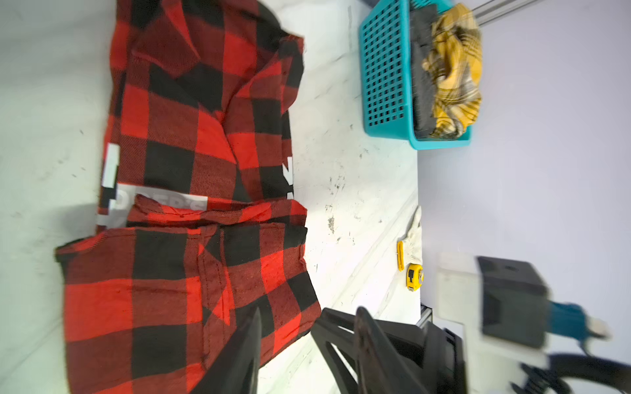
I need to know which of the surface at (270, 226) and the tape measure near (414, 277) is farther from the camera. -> tape measure near (414, 277)
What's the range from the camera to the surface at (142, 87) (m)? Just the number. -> 0.19
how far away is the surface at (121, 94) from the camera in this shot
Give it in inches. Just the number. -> 7
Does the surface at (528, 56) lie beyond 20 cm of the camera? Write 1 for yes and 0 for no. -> 1
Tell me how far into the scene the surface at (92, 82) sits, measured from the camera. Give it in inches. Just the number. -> 7
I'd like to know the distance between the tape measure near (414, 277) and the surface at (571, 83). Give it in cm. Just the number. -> 49
